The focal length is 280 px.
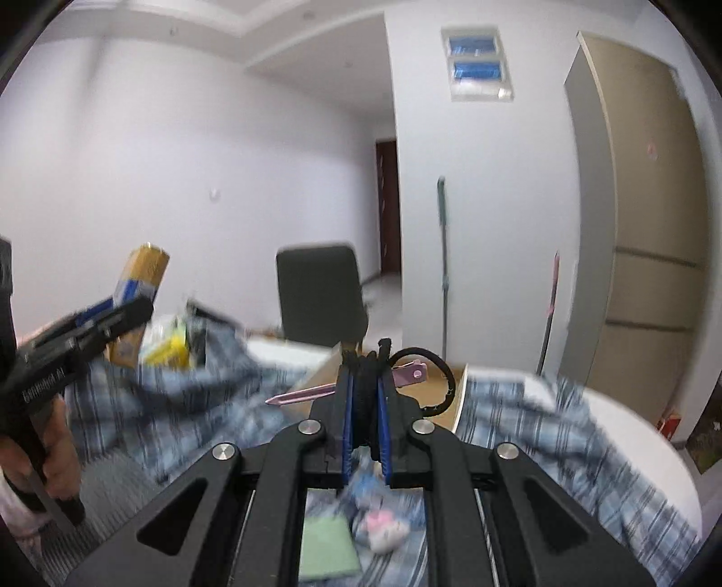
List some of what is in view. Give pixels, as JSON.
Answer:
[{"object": "pink clip", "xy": [316, 392]}, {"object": "black hair tie", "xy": [422, 379]}]

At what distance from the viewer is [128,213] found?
112.3 centimetres

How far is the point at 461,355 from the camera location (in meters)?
1.49

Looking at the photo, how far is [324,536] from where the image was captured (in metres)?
0.20

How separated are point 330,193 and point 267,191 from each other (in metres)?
1.03

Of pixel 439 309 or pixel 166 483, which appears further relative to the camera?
pixel 439 309

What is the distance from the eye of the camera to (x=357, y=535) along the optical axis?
210 millimetres

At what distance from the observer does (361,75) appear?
6.743ft

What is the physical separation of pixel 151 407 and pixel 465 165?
4.864 ft

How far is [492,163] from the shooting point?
1.12m

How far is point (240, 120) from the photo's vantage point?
5.624ft

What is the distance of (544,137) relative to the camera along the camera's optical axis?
943 millimetres

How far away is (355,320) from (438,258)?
1.767 ft

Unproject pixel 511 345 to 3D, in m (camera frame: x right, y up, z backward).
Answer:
(0.825, -0.236, -1.336)

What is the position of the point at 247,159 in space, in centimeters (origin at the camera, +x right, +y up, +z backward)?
(-90.3, 114.3, -188.5)

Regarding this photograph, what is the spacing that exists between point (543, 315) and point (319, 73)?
269.2 cm

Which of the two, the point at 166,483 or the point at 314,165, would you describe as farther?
the point at 314,165
